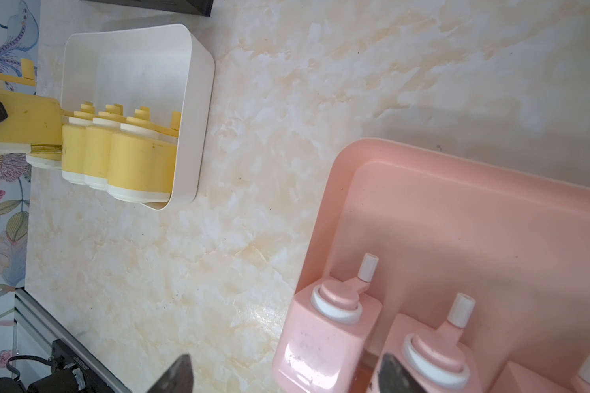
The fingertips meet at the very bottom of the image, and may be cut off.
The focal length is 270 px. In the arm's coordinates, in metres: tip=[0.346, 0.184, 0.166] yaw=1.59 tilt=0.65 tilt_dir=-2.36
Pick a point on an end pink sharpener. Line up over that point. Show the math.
End pink sharpener: at (331, 317)
Going straight down, the gripper lands at: (349, 306)
Gap right in the picture ≈ -0.009 m
Gap up in the picture ≈ -0.006 m
Picture right, in the arm's axes = (cos(yaw), sin(yaw)) = (cos(1.59), sin(1.59)) = (-0.019, 1.000)
Picture up, in the arm's axes = (-sin(yaw), cos(yaw)) = (-1.000, -0.019)
Move = gap right * picture right + gap up * picture up = -0.009 * (-0.019, 1.000) + (-0.006) * (-1.000, -0.019) = (0.006, -0.009) m
New position = tip + move = (0.346, 0.184) + (0.006, -0.009) = (0.352, 0.175) m
Length of the move = sqrt(0.006^2 + (-0.009)^2) = 0.011 m
Lined up before the move (within 0.02 m)? 0.011 < 0.02, so yes
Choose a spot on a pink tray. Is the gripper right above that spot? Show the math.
Pink tray: at (558, 253)
Going straight down, the gripper lands at: (349, 306)
Gap right in the picture ≈ 0.120 m
Gap up in the picture ≈ 0.034 m
Picture right, in the arm's axes = (cos(yaw), sin(yaw)) = (cos(1.59), sin(1.59)) = (-0.019, 1.000)
Picture up, in the arm's axes = (-sin(yaw), cos(yaw)) = (-1.000, -0.019)
Move = gap right * picture right + gap up * picture up = 0.120 * (-0.019, 1.000) + 0.034 * (-1.000, -0.019) = (-0.036, 0.119) m
New position = tip + move = (0.346, 0.184) + (-0.036, 0.119) = (0.310, 0.303) m
Length of the move = sqrt((-0.036)^2 + 0.119^2) = 0.124 m
Lined up (within 0.02 m)? 0.124 >= 0.02, so no
